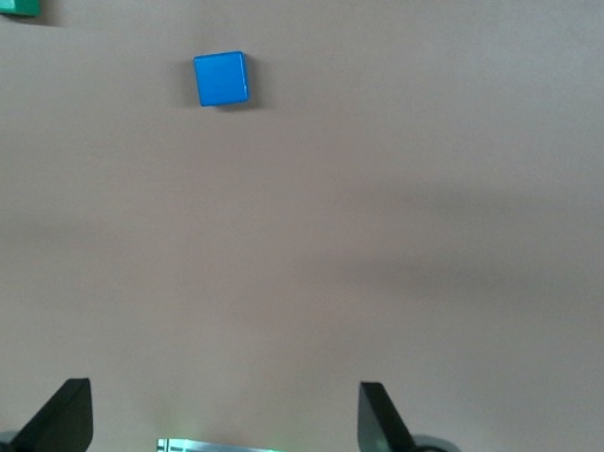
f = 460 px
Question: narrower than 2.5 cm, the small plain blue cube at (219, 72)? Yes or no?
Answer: no

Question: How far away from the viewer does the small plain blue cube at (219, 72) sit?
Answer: 46.0 cm

